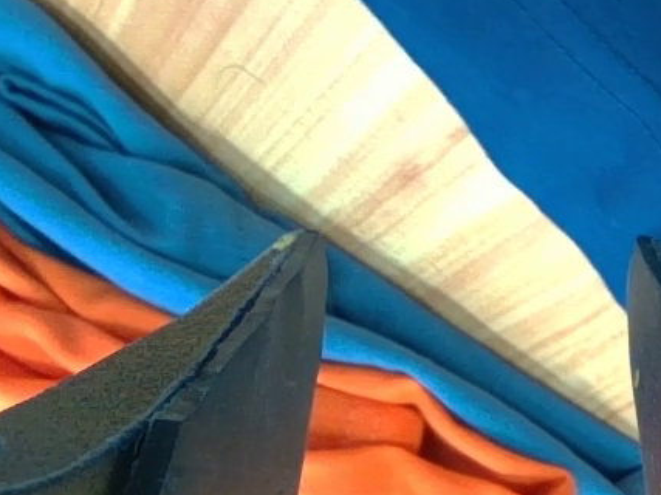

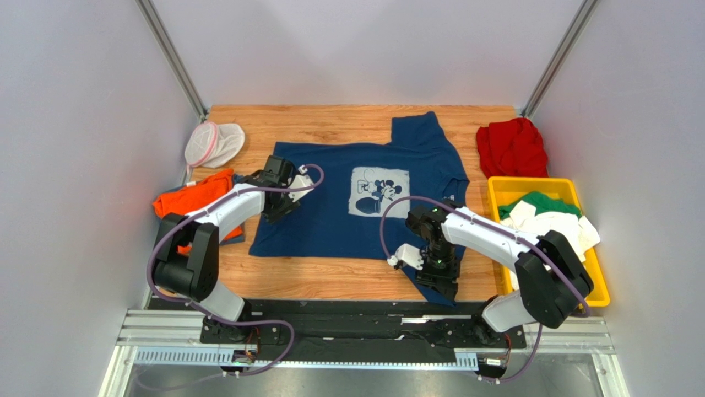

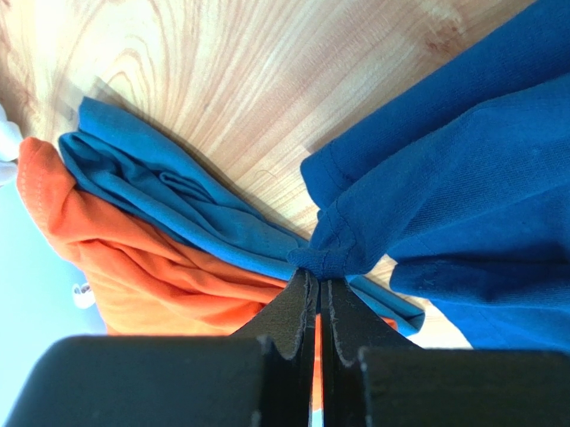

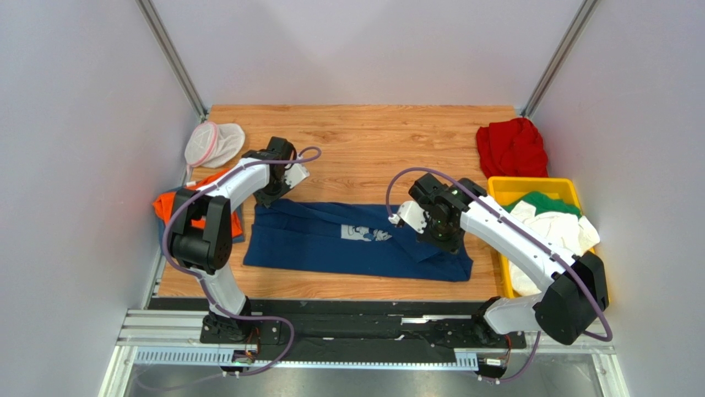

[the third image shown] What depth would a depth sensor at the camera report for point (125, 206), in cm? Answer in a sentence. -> The camera is 21.5 cm from point (125, 206).
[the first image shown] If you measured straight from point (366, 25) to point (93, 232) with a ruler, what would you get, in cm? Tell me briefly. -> 7.8 cm
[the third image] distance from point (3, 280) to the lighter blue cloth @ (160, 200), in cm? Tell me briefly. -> Close to 26.0 cm.
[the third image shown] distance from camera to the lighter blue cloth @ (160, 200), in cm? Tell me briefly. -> 21.6 cm or so.
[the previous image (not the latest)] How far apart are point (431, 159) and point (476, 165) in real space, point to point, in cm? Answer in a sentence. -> I get 1.6 cm.
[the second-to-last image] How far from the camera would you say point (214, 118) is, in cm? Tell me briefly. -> Looks like 19.3 cm.
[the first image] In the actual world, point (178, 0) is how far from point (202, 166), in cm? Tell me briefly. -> Straight line: 4.2 cm.
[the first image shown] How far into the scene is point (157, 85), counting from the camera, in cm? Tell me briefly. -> Depth: 23.9 cm.
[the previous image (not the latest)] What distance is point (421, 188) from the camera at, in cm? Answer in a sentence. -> The depth is 12.9 cm.
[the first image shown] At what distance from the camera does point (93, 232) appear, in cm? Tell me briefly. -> Roughly 22.8 cm from the viewpoint.
